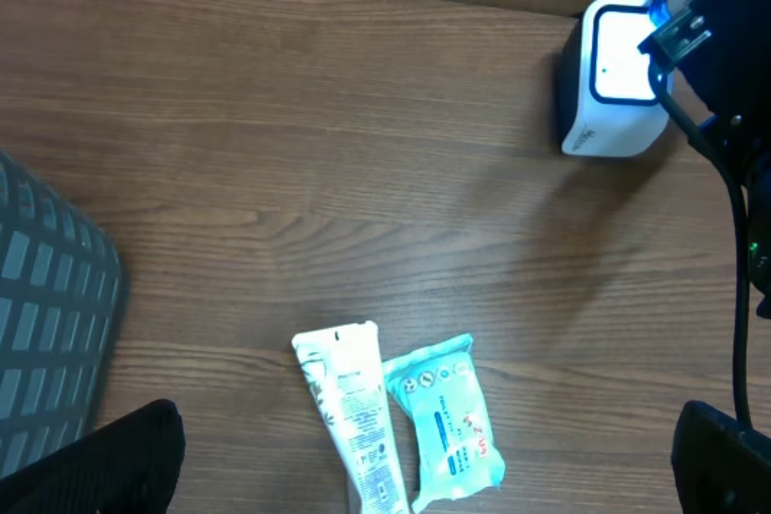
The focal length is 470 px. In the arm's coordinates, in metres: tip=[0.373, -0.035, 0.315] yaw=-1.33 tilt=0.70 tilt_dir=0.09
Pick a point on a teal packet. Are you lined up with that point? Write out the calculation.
Teal packet: at (433, 384)
Going straight down, the gripper lands at: (374, 387)
Gap right in the image ≈ 0.049 m
Gap up in the image ≈ 0.002 m
Image right, in the arm's axes = (cos(yaw), sin(yaw)) = (cos(-1.33), sin(-1.33)) = (0.238, -0.971)
Image up, in the arm's axes = (-sin(yaw), cos(yaw)) = (0.971, 0.238)
Move = gap right × image right + gap up × image up = 0.049 × (0.238, -0.971) + 0.002 × (0.971, 0.238) = (0.014, -0.047) m
Target = tip + move = (0.373, -0.035) + (0.014, -0.047) = (0.387, -0.082) m
Distance to move = √(0.014² + (-0.047)²) = 0.049 m
Lined up (within 0.02 m)? 0.049 ≥ 0.02, so no
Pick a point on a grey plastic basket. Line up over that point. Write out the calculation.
Grey plastic basket: at (41, 282)
Going straight down, the gripper lands at: (374, 387)
Gap right in the image ≈ -0.195 m
Gap up in the image ≈ 0.059 m
Image right, in the arm's axes = (cos(yaw), sin(yaw)) = (cos(-1.33), sin(-1.33)) = (0.238, -0.971)
Image up, in the arm's axes = (-sin(yaw), cos(yaw)) = (0.971, 0.238)
Move = gap right × image right + gap up × image up = -0.195 × (0.238, -0.971) + 0.059 × (0.971, 0.238) = (0.011, 0.203) m
Target = tip + move = (0.373, -0.035) + (0.011, 0.203) = (0.384, 0.168) m
Distance to move = √(0.011² + 0.203²) = 0.203 m
Lined up before the move (within 0.02 m)? 0.203 ≥ 0.02, so no
